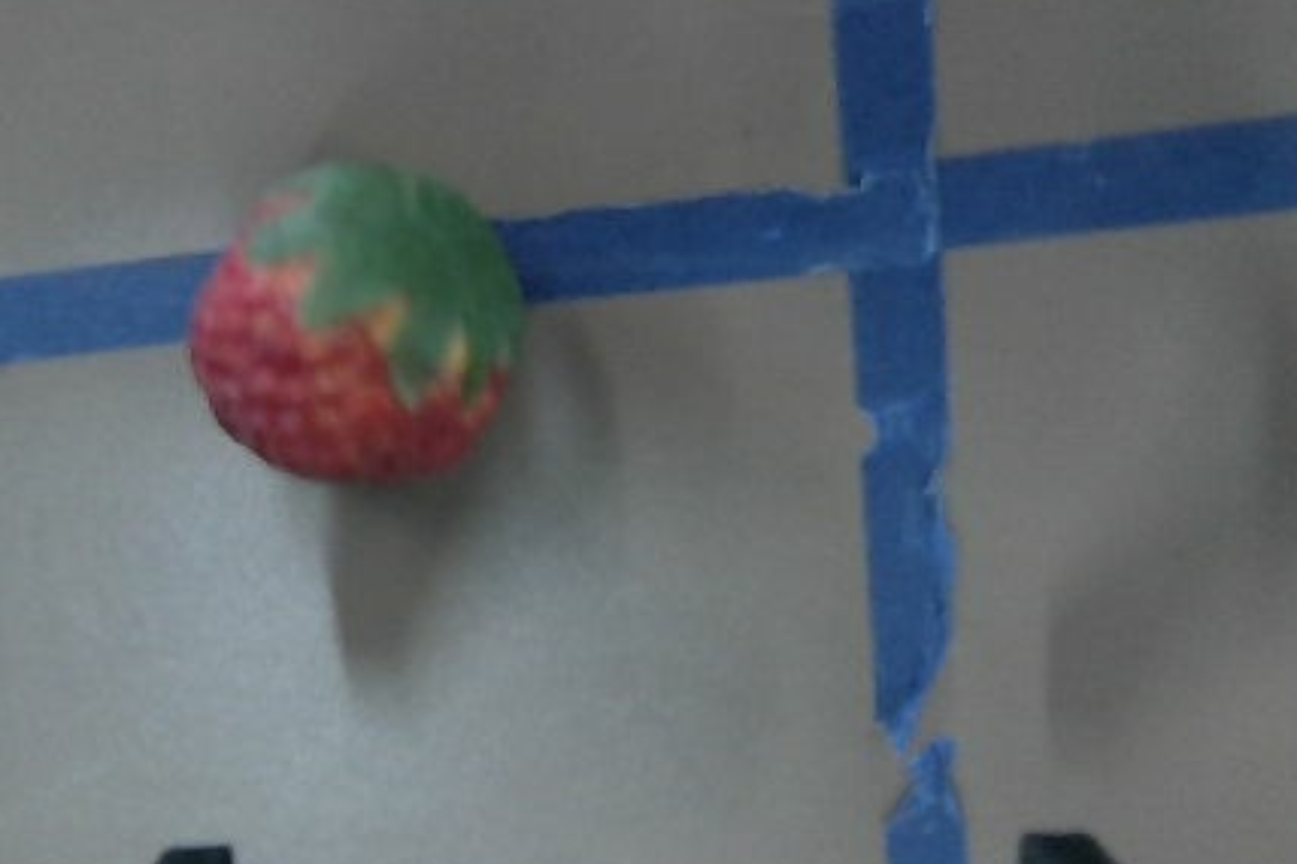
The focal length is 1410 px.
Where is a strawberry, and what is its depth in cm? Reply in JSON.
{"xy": [359, 325], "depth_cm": 13.8}
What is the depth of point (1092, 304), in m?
0.148
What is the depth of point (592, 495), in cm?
15.8
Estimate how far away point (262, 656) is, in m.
0.167
